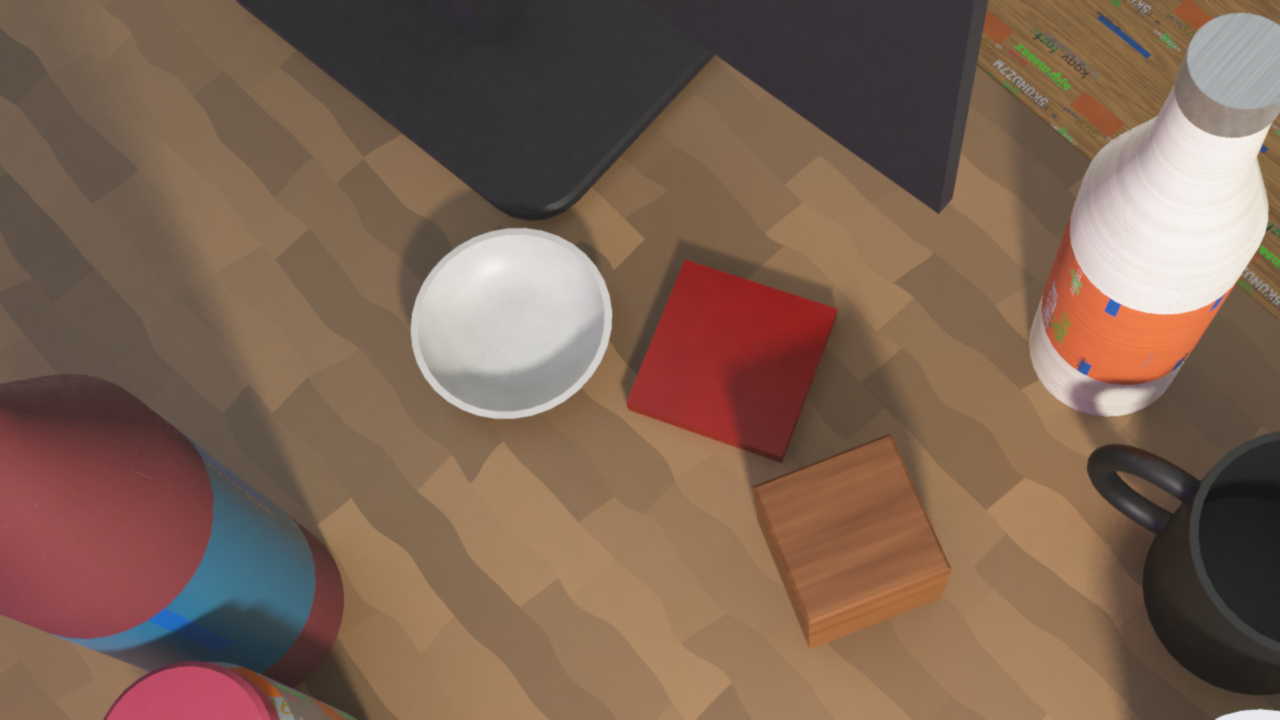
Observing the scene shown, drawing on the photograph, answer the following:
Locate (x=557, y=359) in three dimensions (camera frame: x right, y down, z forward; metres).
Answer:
(-0.035, 0.000, 0.675)

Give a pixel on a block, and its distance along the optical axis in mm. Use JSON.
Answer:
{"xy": [851, 540], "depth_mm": 584}

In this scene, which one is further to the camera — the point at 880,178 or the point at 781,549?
the point at 880,178

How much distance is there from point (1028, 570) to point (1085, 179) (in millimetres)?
173

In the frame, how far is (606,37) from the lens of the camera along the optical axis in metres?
0.72

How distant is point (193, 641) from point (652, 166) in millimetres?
290

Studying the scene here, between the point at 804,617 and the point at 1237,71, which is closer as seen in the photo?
the point at 1237,71

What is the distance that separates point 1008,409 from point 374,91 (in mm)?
312

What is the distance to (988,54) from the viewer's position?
5.411 ft

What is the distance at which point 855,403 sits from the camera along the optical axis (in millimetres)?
659

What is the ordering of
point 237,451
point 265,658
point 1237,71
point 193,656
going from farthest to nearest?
point 237,451
point 265,658
point 193,656
point 1237,71

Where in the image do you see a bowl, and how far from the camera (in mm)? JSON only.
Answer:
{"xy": [511, 323], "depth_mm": 682}

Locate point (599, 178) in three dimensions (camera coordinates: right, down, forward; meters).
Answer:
(-0.018, -0.080, 0.703)

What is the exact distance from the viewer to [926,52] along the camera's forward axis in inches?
19.37

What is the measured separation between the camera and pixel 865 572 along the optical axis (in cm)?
57.9

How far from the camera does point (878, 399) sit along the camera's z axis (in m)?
0.66

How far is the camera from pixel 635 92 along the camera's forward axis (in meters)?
0.71

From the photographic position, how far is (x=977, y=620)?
624 mm

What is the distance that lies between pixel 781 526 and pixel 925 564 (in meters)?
0.05
